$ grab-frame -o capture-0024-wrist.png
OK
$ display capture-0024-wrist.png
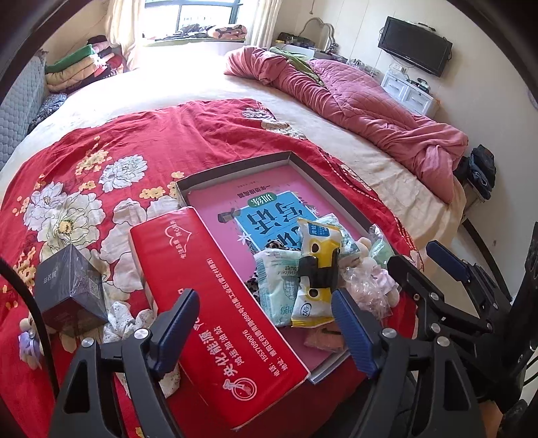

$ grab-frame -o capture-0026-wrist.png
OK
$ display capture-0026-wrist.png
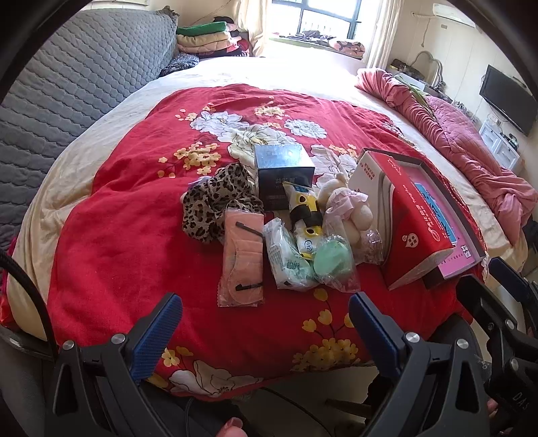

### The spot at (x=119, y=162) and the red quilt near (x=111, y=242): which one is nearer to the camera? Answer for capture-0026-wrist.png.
red quilt near (x=111, y=242)

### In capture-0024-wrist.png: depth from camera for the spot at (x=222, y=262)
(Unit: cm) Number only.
15.9

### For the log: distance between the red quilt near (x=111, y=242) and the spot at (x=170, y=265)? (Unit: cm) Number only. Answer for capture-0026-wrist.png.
9.5

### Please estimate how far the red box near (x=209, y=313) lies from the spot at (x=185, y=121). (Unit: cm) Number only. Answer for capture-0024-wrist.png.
49.5

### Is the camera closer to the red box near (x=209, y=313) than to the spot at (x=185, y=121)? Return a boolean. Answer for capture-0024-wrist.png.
true

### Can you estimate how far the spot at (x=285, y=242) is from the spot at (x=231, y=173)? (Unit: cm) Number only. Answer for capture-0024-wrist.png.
14.6

